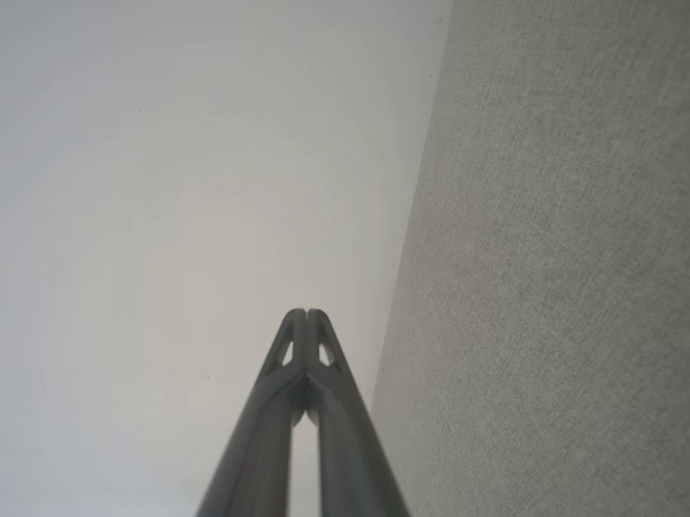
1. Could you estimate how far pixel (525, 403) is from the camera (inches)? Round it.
8 in.
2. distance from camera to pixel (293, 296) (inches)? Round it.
25 in.
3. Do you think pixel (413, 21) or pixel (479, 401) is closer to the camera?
Pixel (479, 401).
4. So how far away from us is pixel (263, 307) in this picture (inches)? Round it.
25 in.
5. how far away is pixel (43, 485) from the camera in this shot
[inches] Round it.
29 in.
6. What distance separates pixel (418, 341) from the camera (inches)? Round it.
14 in.
